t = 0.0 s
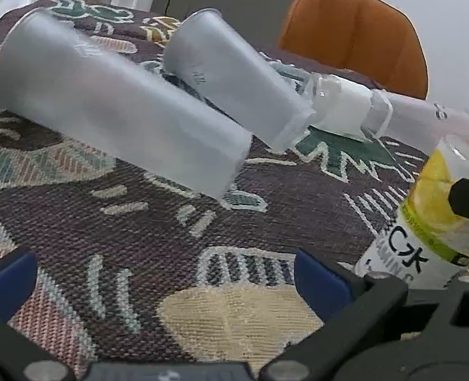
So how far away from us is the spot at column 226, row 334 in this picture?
21.3 centimetres
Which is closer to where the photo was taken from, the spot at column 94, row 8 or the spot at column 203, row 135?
the spot at column 203, row 135
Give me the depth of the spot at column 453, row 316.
7.8 centimetres
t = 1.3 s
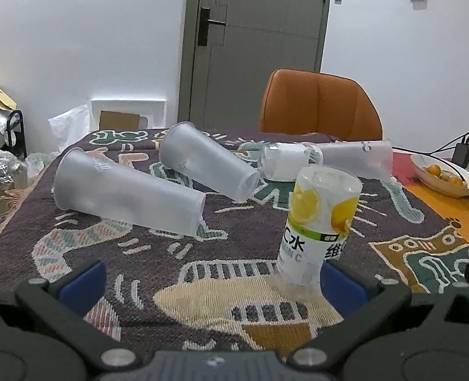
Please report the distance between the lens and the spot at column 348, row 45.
159.7 centimetres
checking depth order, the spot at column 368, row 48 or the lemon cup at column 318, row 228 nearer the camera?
the lemon cup at column 318, row 228
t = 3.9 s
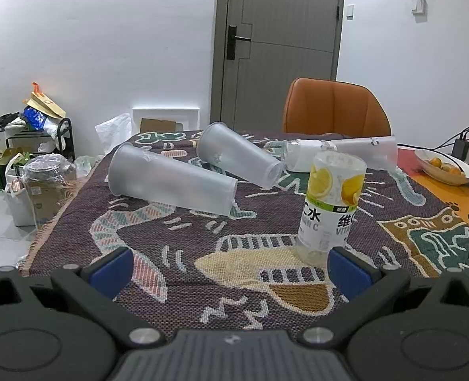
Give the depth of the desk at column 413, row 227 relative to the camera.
40.4 centimetres
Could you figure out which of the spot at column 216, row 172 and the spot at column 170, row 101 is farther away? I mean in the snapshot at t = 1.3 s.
the spot at column 170, row 101
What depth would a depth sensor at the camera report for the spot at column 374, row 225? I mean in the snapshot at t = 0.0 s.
36.0 centimetres
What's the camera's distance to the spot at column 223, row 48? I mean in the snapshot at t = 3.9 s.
172.6 centimetres
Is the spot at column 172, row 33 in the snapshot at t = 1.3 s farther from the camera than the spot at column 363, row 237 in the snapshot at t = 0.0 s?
yep
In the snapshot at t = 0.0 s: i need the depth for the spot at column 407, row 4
139.5 centimetres
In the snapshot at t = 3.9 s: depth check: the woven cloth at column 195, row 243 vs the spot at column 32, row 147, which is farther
the spot at column 32, row 147
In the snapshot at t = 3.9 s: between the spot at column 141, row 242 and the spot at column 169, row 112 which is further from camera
the spot at column 169, row 112
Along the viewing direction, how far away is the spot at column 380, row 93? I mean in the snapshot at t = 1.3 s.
138.3 centimetres
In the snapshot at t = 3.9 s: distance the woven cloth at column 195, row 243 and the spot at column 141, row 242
6.8 centimetres
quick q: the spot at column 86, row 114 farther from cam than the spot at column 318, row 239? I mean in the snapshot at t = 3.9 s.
yep
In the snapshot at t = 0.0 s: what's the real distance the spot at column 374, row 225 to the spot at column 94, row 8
46.4 centimetres
